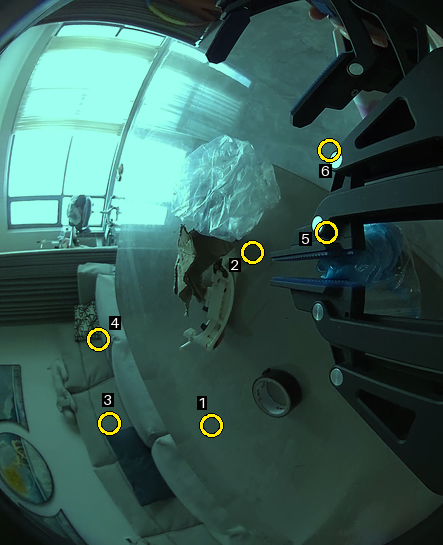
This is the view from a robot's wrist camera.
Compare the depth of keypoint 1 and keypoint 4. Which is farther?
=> keypoint 4
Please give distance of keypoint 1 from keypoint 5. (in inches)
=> 12.9 inches
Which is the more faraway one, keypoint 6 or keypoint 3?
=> keypoint 3
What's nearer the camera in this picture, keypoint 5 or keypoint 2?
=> keypoint 5
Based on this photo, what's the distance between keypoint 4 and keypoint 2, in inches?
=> 77.4 inches
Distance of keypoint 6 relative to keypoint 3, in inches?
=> 73.4 inches
